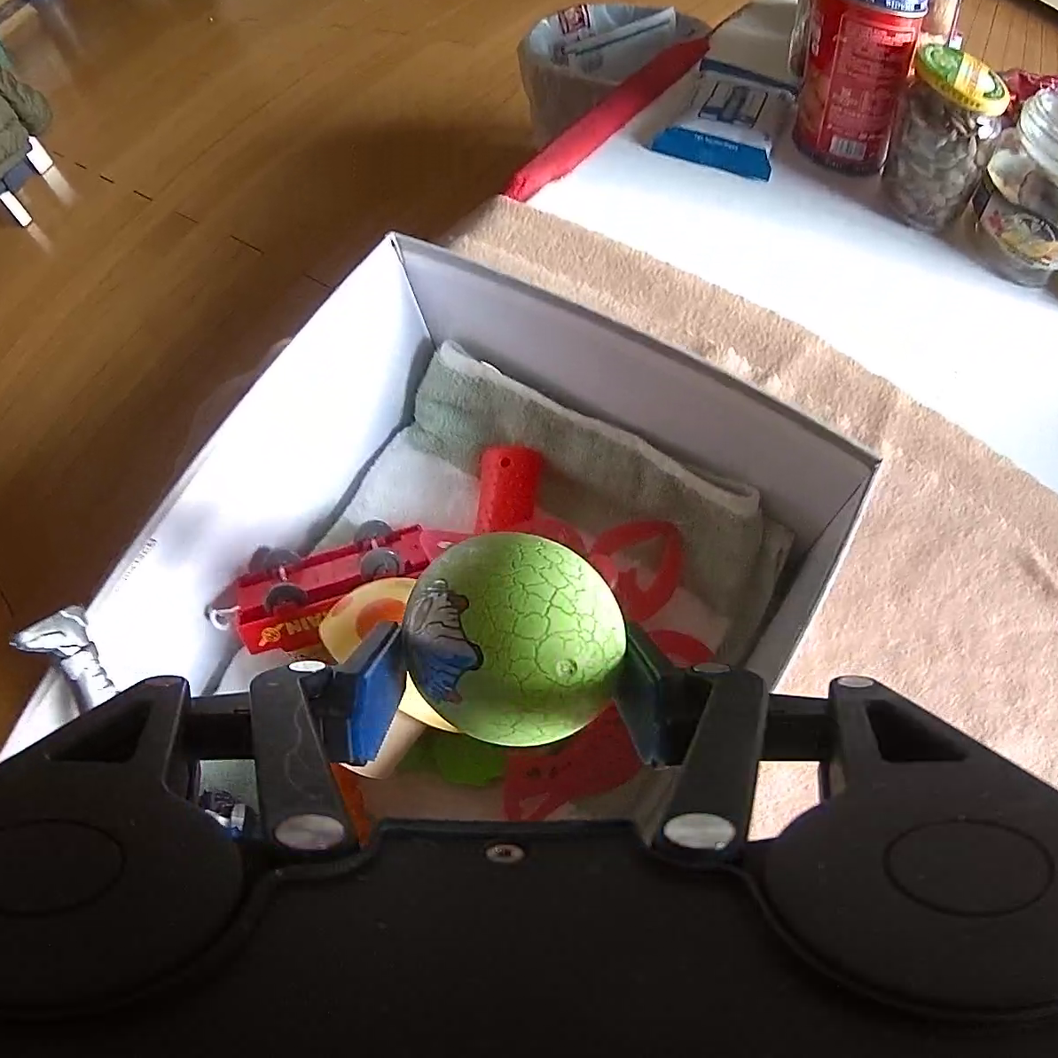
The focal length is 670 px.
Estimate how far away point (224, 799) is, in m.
0.245
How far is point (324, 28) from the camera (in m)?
1.249
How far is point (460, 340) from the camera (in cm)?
29.1
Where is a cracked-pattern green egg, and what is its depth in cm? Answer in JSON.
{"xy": [521, 642], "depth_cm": 11.1}
